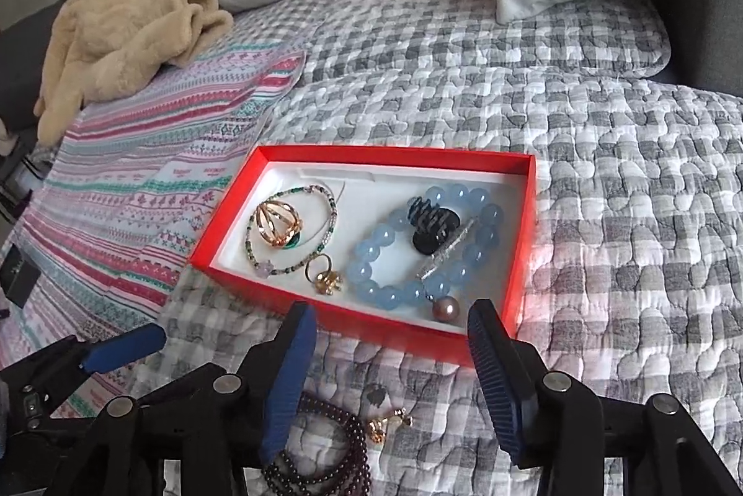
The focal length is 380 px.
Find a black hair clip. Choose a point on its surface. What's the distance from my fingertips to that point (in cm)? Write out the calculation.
Where the fingertips would meet: pixel (397, 317), depth ≈ 12.9 cm
Black hair clip: pixel (430, 224), depth ≈ 17.5 cm
Ahead = object depth − fingertip depth = 17.5 − 12.9 = 4.6 cm
Right of the fingertips ≈ 1.5 cm
Down from the fingertips ≈ -3.1 cm
Distance = √(ahead² + right² + down²) = √(4.6² + 1.5² + (-3.1)²) = 5.7 cm
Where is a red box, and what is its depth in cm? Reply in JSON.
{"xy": [219, 241], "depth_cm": 22.2}
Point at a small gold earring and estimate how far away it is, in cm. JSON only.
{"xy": [383, 426], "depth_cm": 17.2}
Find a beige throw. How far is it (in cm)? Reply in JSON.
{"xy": [126, 36], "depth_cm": 74.1}
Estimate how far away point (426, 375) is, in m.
0.18
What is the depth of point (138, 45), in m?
0.64
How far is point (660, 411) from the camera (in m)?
0.06
